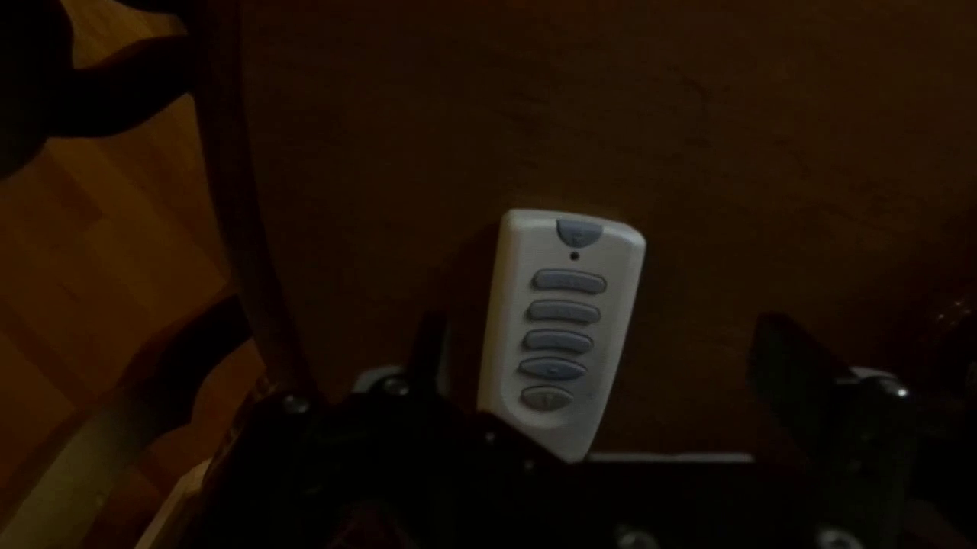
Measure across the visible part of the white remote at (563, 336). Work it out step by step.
Actual size ≈ 4.9 cm
Endpoints: (487, 323), (622, 346)
Apparent size = √((622 - 487)² + (346 - 323)²) = 137 px
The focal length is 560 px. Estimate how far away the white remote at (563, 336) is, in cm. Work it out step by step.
Depth = focal length · actual size / apparent size = 560 · 4.9 / 137 = 20.0 cm
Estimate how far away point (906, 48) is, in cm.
19.0
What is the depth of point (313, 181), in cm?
19.3
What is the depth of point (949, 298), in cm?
22.7
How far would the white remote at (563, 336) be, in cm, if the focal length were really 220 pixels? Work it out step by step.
Depth = focal length · actual size / apparent size = 220 · 4.9 / 137 = 7.9 cm
